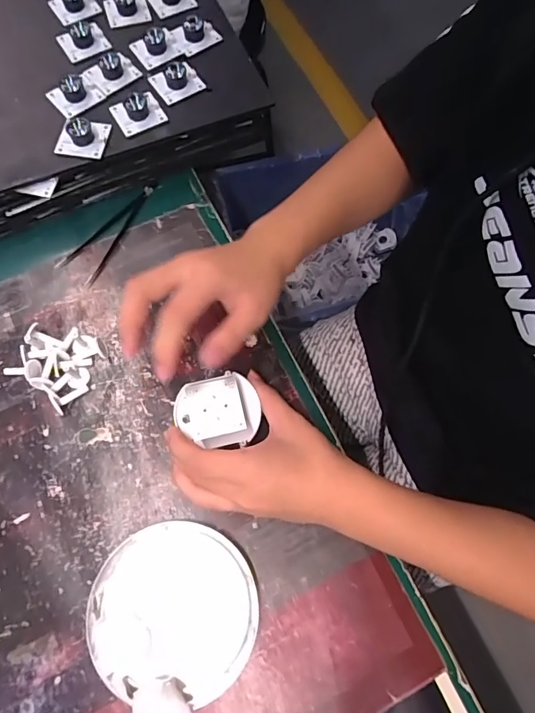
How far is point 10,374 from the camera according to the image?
1.347ft

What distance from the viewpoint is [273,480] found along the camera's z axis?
1.098ft

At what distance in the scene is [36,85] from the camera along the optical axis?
1.473 feet

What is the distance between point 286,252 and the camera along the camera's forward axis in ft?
1.27

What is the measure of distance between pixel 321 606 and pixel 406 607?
0.07 metres

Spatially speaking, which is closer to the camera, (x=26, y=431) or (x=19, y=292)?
(x=26, y=431)

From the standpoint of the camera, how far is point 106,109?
43.8 cm

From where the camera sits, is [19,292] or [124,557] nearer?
[124,557]

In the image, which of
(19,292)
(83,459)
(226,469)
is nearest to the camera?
(226,469)

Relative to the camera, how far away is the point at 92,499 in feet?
1.26

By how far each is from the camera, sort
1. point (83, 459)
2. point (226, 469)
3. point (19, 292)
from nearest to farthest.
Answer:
point (226, 469)
point (83, 459)
point (19, 292)

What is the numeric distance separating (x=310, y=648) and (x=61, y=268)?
41.0 cm

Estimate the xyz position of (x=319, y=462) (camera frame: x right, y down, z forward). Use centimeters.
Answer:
(4.0, 8.1, 34.6)

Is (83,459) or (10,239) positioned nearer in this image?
(83,459)

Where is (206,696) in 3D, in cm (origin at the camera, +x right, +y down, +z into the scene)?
(-4.6, 25.5, 33.6)

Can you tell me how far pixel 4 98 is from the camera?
44.3 cm

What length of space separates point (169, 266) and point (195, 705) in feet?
1.08

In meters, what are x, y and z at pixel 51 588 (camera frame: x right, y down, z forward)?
(-0.174, 0.186, 0.360)

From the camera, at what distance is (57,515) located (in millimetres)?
377

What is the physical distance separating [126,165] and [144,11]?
185 millimetres

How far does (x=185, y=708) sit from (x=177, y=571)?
0.09m

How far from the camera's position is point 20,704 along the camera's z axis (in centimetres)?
33.7

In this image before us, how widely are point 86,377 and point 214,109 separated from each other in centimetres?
28.8
